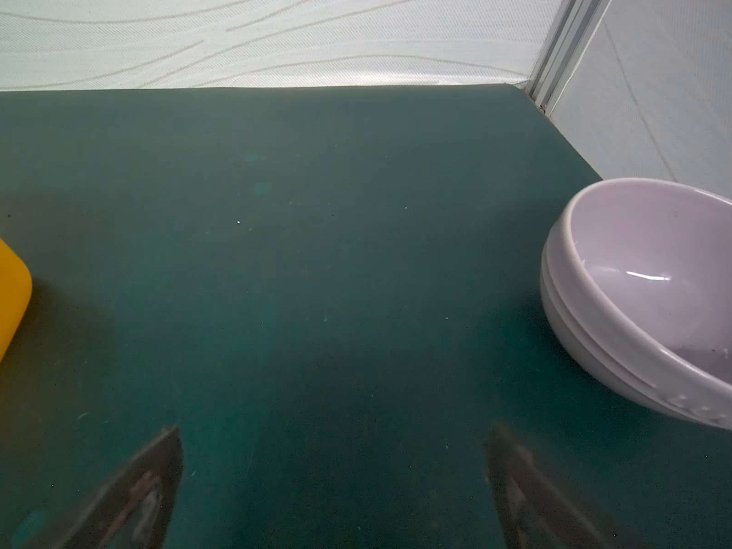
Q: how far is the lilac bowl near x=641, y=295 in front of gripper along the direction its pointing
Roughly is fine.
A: 9 cm
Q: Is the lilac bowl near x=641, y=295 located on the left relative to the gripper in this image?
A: no
